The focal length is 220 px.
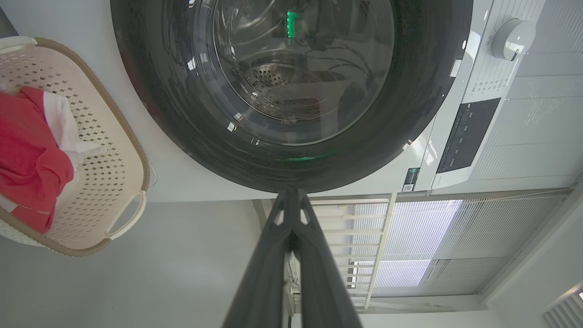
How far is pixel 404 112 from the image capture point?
1.159 feet

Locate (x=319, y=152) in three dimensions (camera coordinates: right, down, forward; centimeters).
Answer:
(5.2, -0.9, 41.2)

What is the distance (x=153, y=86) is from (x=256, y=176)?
225mm

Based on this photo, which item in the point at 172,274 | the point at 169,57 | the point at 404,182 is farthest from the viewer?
the point at 172,274

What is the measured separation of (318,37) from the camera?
1.183 feet

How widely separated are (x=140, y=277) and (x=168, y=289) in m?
0.155

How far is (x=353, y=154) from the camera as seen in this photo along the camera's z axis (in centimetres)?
39.9

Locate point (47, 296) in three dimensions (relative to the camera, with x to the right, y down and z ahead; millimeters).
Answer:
(-429, 245, 363)

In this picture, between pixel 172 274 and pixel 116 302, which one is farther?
pixel 172 274

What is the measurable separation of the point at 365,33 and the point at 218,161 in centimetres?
32.7

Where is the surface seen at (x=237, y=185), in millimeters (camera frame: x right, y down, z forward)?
(-119, 61, 497)

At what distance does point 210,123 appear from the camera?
0.381 metres

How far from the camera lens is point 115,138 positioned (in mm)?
416

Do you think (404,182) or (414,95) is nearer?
(414,95)

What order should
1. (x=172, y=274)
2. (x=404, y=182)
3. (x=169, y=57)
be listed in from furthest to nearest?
(x=172, y=274) > (x=404, y=182) > (x=169, y=57)

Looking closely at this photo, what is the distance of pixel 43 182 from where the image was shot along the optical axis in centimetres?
25.4

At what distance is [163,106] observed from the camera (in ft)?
1.171

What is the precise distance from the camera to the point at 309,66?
15.25 inches

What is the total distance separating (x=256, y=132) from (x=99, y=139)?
0.980ft

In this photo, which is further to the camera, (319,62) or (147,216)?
(147,216)

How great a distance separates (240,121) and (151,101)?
0.144 m

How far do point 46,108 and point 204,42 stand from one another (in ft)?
0.880

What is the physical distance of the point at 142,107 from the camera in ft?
1.307
